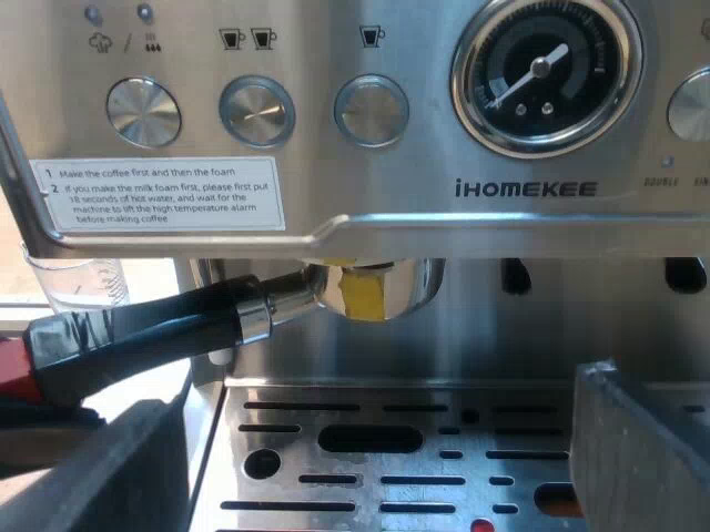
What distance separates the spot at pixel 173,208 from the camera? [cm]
20.2 cm from the camera.
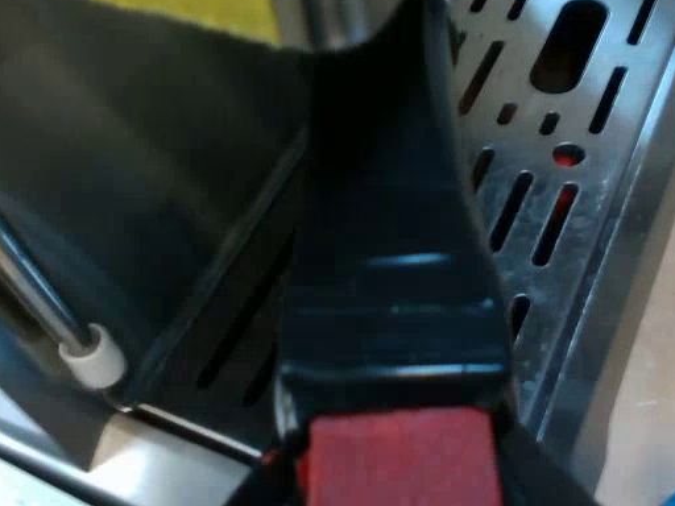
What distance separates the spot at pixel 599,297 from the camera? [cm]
24.5 cm from the camera.
